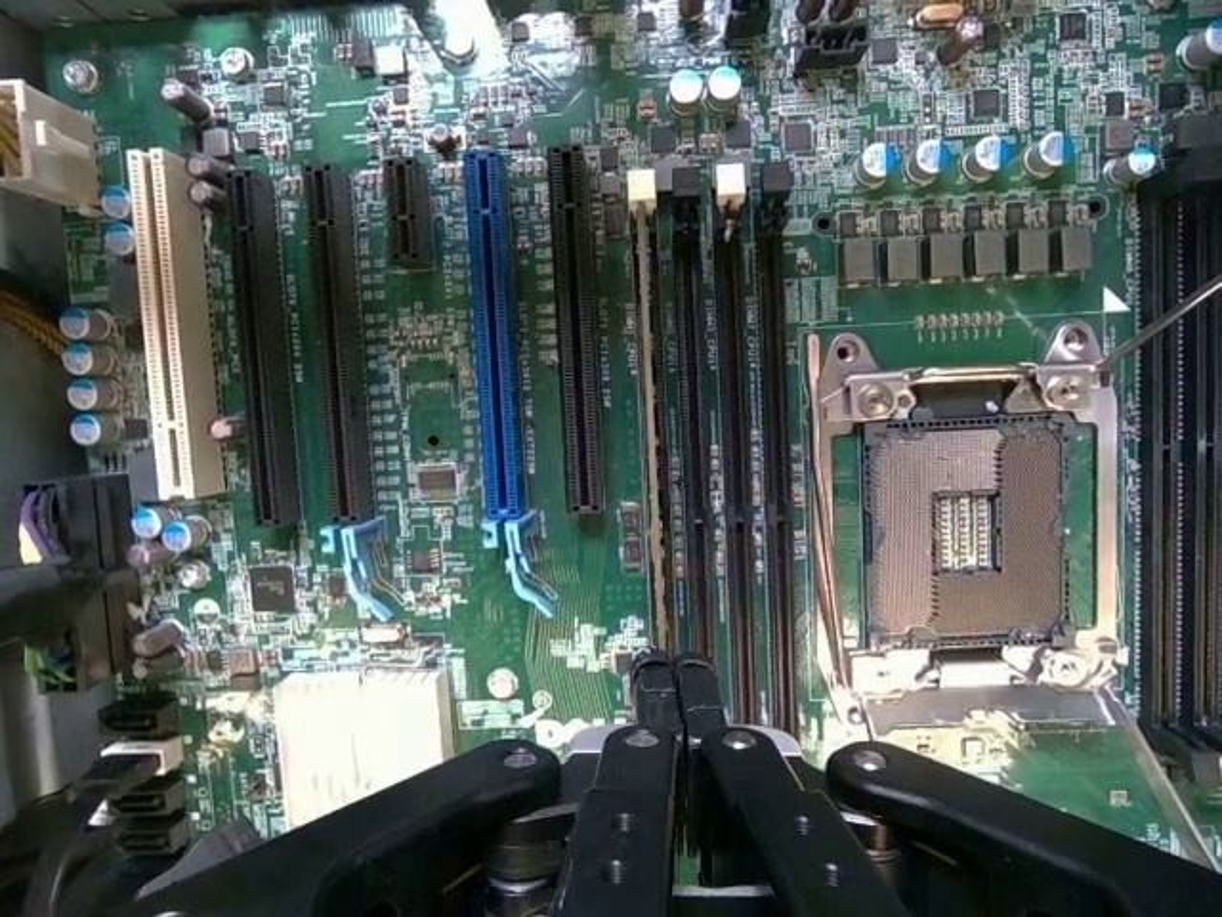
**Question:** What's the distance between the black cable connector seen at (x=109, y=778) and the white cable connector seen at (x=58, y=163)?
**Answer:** Approximately 154 millimeters.

